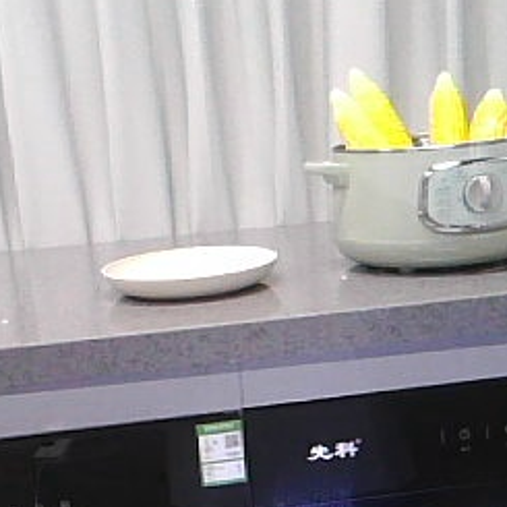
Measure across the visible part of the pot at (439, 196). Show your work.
Physical size ~ 12.3 cm
Endpoints: (434, 145), (446, 265)
Size in pixels = sqrt((446 - 434)**2 + (265 - 145)**2) = 121 px
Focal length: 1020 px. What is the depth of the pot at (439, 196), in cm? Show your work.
Depth = focal length * physical size / size in pixels = 1020 * 12.3 / 121 = 103.7 cm
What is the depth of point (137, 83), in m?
1.502
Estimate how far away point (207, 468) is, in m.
1.003
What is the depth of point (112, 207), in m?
1.553
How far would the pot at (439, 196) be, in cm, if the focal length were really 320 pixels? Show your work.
Depth = focal length * physical size / size in pixels = 320 * 12.3 / 121 = 32.5 cm
